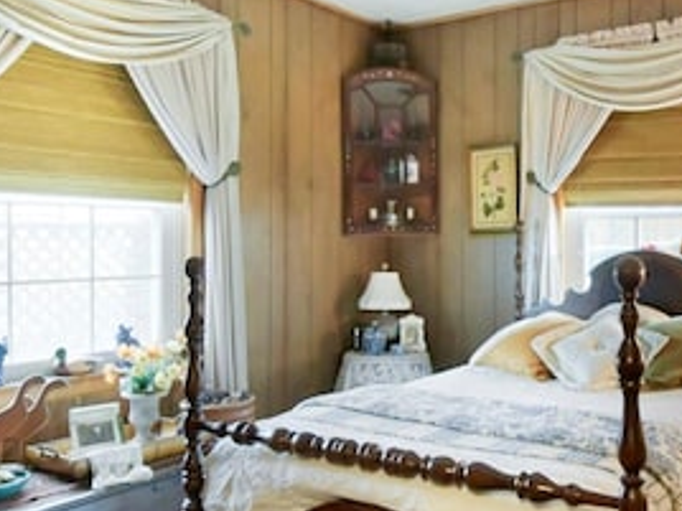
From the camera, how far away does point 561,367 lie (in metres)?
2.92

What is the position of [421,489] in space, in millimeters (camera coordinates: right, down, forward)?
(215, 586, 1750)

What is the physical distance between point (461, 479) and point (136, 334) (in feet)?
7.90

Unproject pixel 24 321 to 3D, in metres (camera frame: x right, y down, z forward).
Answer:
(-1.27, 0.28, 3.42)

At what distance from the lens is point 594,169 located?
3.82 meters

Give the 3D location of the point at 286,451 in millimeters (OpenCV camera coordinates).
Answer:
(-127, 563, 2107)

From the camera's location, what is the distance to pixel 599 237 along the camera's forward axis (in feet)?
12.9

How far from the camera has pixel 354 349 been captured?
453cm

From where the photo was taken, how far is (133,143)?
144 inches

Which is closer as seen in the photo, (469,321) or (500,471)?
(500,471)

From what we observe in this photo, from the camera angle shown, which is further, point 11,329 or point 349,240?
point 349,240

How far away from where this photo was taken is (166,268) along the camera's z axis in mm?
3853

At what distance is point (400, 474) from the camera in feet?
5.89

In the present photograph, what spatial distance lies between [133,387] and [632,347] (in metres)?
2.24

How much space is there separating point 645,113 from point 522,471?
265 centimetres

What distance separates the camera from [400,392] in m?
2.73

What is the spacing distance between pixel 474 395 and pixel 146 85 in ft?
6.99

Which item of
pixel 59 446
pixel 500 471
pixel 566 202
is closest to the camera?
pixel 500 471

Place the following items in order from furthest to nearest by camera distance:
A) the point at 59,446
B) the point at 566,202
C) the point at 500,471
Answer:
1. the point at 566,202
2. the point at 59,446
3. the point at 500,471

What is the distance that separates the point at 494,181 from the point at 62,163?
2.27 meters

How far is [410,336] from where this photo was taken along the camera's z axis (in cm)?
431

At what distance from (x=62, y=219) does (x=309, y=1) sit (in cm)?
189
